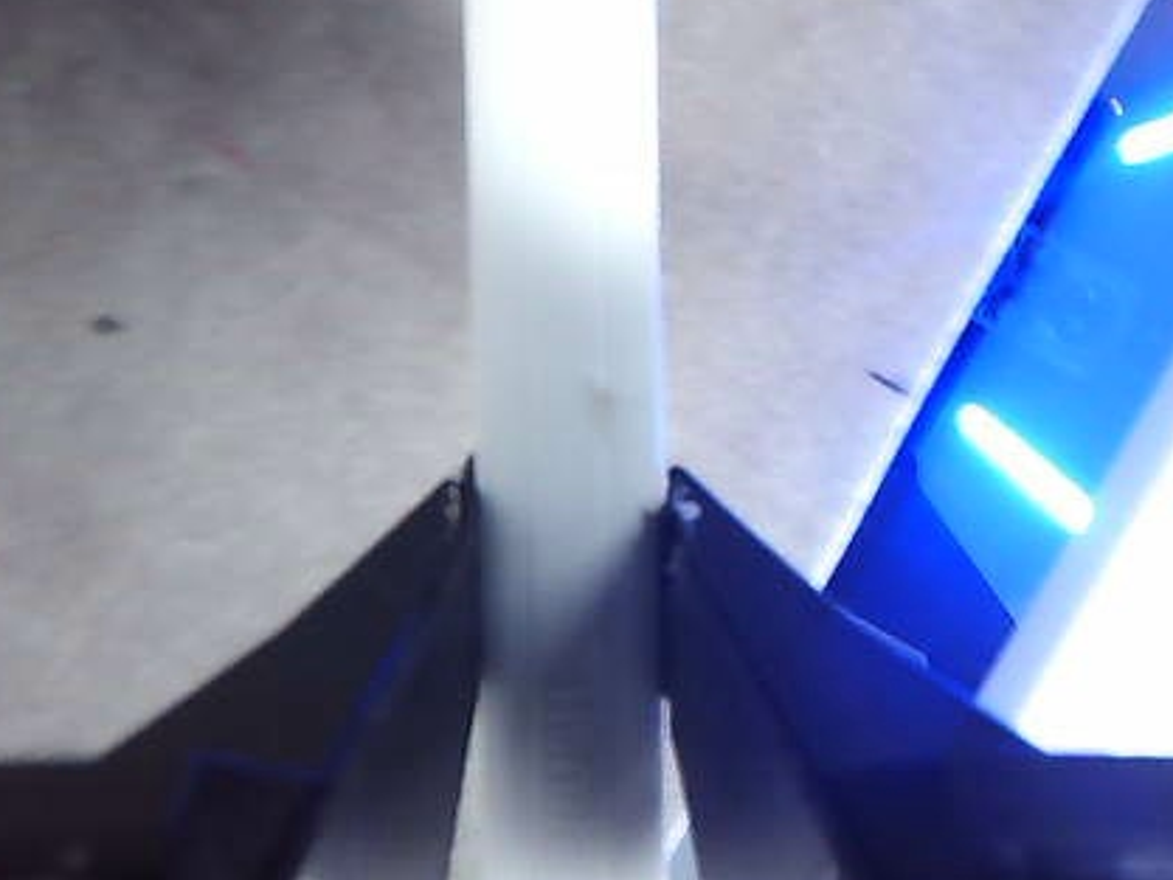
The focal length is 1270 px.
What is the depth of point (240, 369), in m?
0.260
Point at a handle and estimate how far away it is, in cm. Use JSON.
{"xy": [563, 141], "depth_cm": 11.4}
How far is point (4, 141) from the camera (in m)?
0.259
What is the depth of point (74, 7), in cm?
25.7
